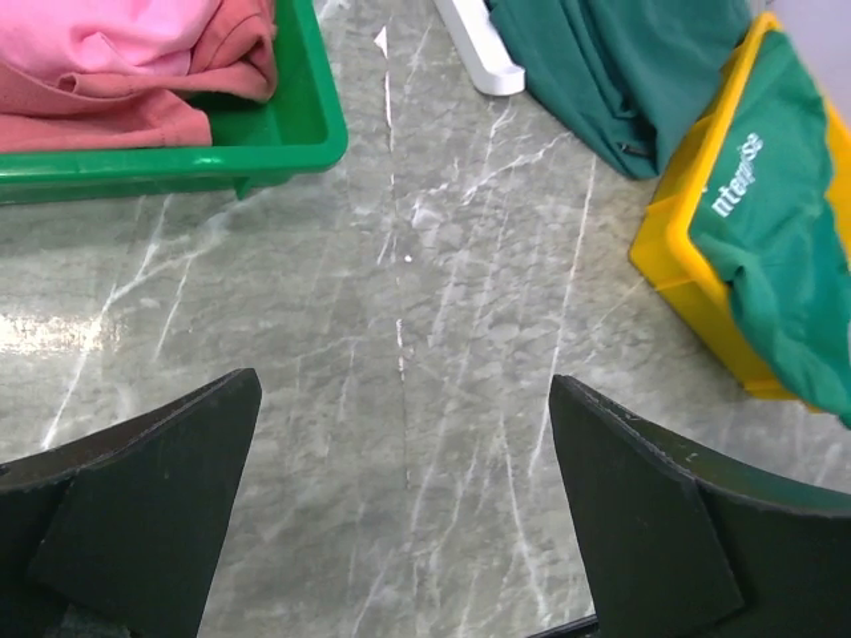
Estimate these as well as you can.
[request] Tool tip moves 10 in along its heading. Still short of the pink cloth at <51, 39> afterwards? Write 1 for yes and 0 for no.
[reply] 0
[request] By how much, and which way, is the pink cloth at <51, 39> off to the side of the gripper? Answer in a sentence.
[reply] Laterally, the pink cloth at <51, 39> lies away from the gripper tips by 0.142 m left.
